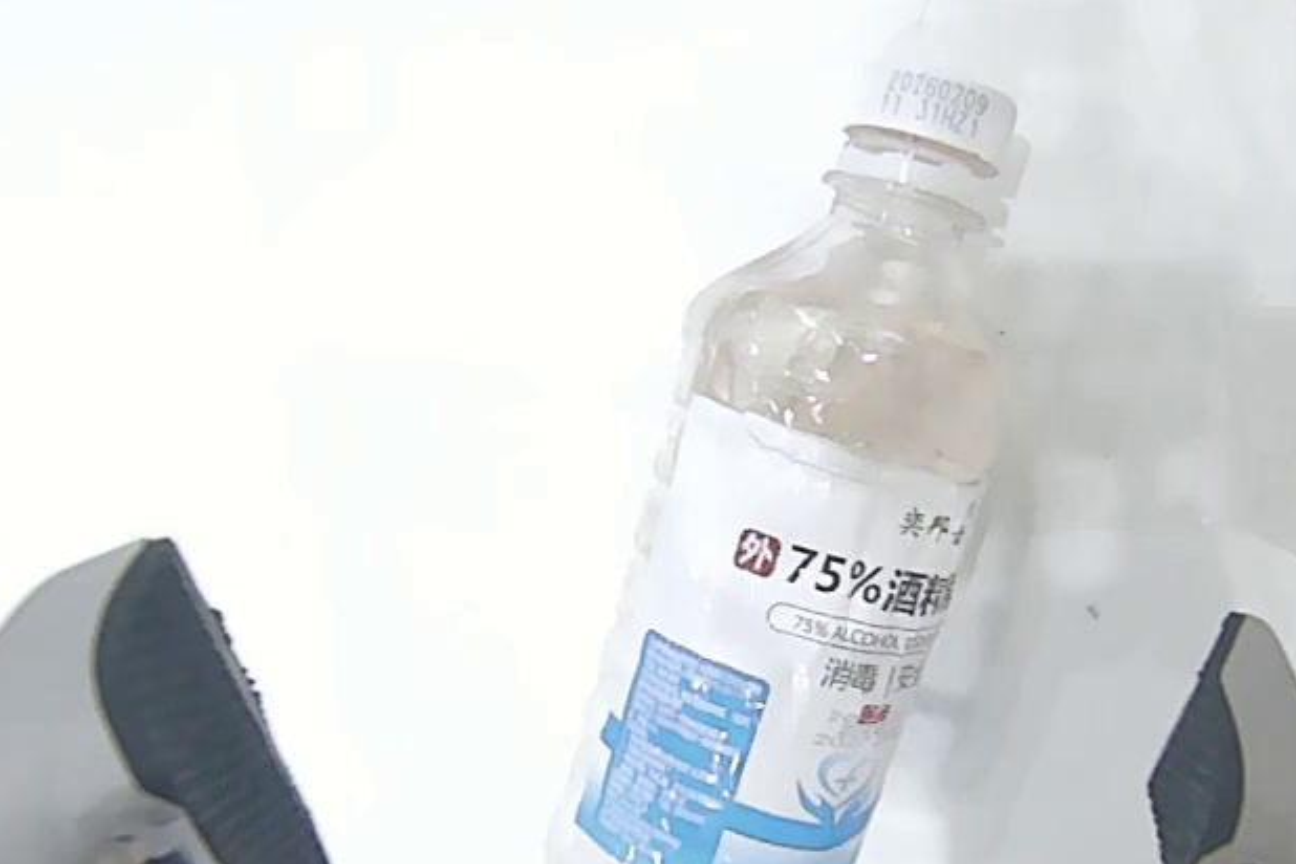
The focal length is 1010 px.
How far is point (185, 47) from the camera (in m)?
0.228
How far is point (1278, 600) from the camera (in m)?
0.221
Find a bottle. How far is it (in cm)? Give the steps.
Position in the image: (808, 531)
Opposite edges: (653, 492), (961, 574)
Size in pixels = √((961 - 653)² + (574 - 492)²) = 319 px
Physical size ≈ 5.8 cm
Distance = focal length × physical size / size in pixels = 1010 × 5.8 / 319 = 18.4 cm
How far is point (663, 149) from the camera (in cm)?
21.8
